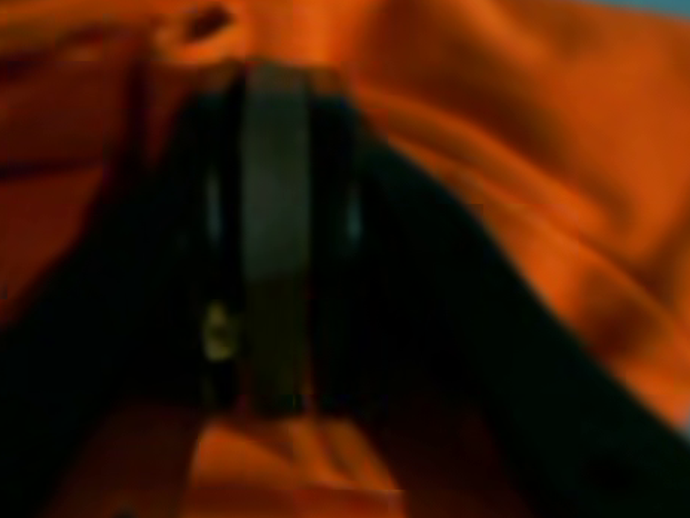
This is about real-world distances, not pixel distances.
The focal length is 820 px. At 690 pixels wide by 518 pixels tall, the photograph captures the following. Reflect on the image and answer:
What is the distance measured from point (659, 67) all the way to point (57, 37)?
8.0cm

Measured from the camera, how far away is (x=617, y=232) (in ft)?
0.374

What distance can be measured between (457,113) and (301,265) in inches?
1.46

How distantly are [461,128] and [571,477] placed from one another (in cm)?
6.4

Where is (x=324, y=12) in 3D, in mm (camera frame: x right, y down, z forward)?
(-3, -35, 112)

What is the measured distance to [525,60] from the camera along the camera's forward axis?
11.0cm

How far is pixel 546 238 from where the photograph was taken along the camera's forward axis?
0.378ft

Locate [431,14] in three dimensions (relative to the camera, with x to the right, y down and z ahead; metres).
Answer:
(0.012, -0.034, 0.111)

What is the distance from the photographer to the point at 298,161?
0.294ft

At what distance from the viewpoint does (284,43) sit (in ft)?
0.362

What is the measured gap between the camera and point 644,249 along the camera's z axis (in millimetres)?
114

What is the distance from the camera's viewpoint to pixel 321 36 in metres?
0.112

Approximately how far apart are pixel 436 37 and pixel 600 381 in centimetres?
6.0

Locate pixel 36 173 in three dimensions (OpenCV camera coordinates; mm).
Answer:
(-41, -11, 104)

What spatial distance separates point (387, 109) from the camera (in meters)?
0.113

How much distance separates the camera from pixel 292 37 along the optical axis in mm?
110
